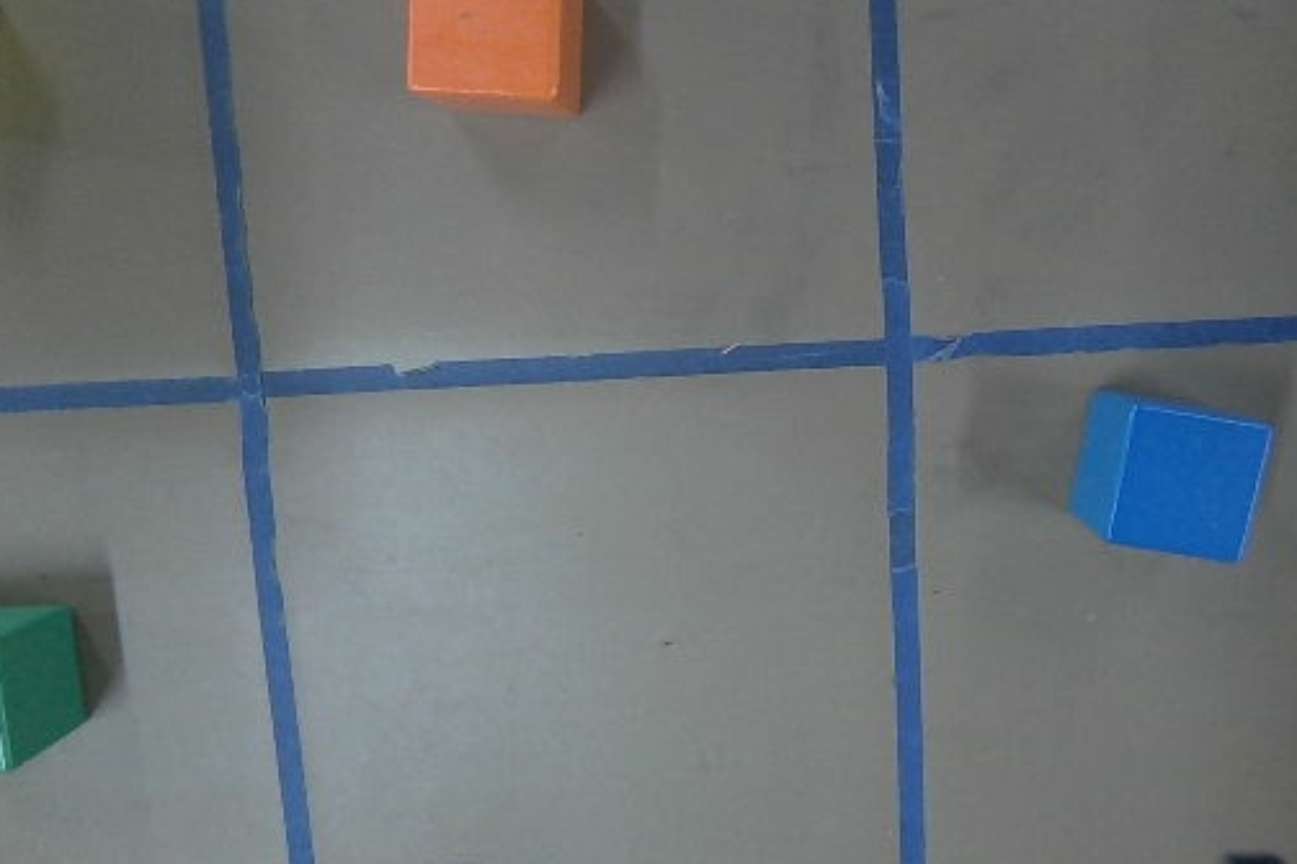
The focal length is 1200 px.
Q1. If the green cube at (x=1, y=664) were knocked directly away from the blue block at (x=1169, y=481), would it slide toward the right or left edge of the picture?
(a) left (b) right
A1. a

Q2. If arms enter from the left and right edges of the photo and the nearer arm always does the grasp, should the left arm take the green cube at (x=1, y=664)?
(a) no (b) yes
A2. b

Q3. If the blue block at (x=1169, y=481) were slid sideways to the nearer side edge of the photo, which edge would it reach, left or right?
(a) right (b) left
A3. a

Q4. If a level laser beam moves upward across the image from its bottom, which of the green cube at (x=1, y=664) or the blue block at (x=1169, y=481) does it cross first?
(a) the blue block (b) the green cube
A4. b

